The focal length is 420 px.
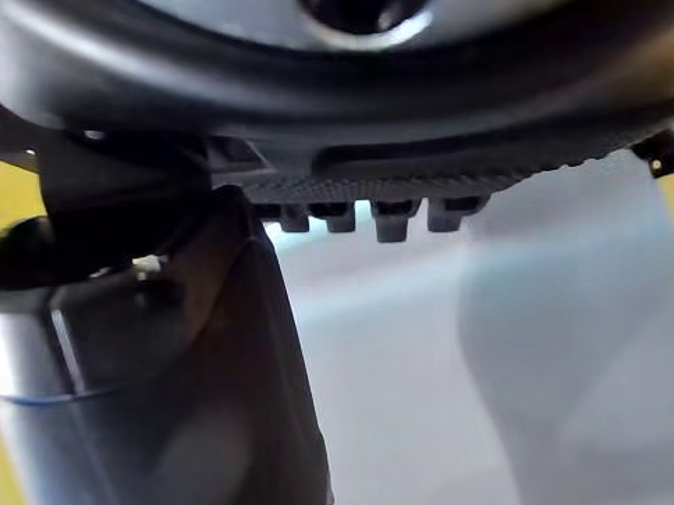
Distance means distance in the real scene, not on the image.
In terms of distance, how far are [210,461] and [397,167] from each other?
0.055 meters

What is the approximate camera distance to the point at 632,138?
6.7cm

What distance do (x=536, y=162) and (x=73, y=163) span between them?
73 mm

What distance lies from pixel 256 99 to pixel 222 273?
26 millimetres

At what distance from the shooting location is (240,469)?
0.063 metres

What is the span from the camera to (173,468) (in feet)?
0.190

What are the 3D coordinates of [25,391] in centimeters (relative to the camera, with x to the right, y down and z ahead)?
(-4.1, 1.8, 5.3)

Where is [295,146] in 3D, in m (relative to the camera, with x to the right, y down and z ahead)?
(-0.006, -0.016, 0.064)

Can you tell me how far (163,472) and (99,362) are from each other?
0.062ft

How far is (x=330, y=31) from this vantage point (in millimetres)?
52

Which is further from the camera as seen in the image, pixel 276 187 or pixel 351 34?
pixel 276 187

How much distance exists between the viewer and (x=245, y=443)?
6.4 centimetres

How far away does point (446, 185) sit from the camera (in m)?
0.082

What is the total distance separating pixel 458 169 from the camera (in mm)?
74

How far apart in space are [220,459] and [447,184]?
0.061 m

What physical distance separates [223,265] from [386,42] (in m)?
0.039

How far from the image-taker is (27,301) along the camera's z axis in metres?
0.050

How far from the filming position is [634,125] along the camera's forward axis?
6.4cm

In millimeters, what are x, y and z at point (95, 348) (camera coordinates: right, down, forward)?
(-30, 12, 51)

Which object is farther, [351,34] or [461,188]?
[461,188]

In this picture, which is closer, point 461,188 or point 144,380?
point 144,380
